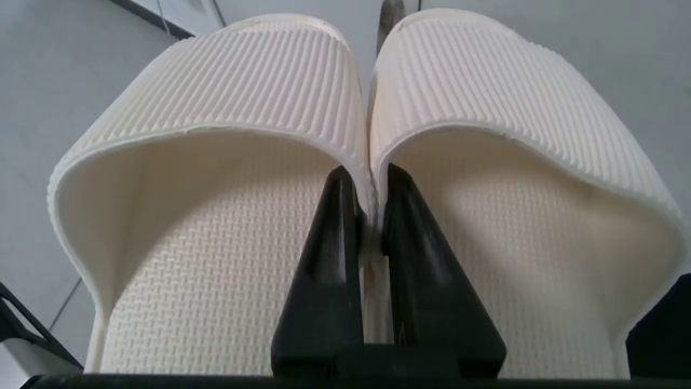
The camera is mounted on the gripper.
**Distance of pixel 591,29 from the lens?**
313mm

